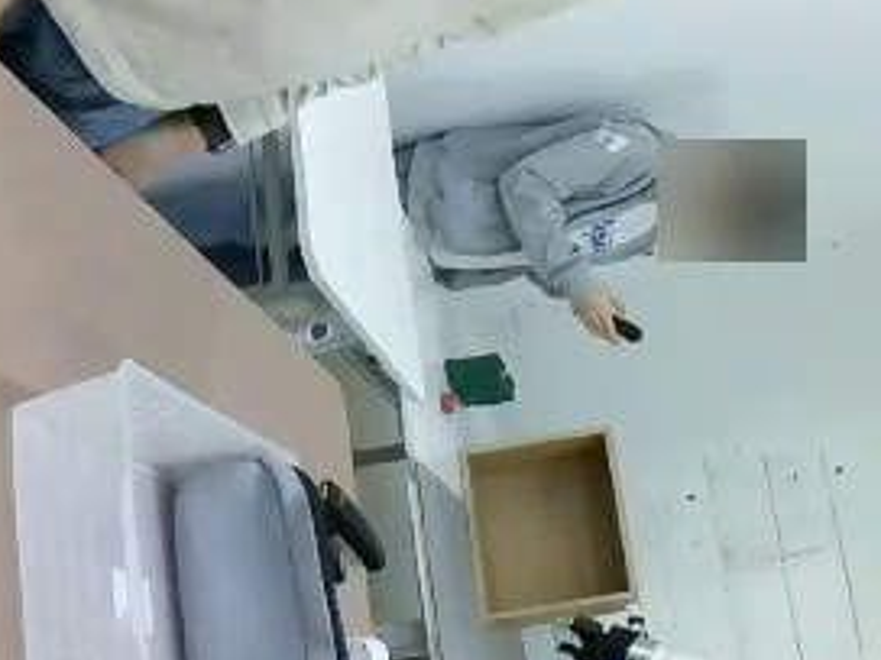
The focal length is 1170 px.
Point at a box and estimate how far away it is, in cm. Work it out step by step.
Pixel: (545, 496)
Edges: (534, 443), (562, 618)
Span in pixels = √((562 - 534)² + (618 - 443)²) = 177 px
Actual span ≈ 36.4 cm
Depth = focal length · actual span / span in pixels = 1170 · 36.4 / 177 = 240.6 cm
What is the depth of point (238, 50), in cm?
79.7
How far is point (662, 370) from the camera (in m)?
3.711
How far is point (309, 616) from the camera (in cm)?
74.5
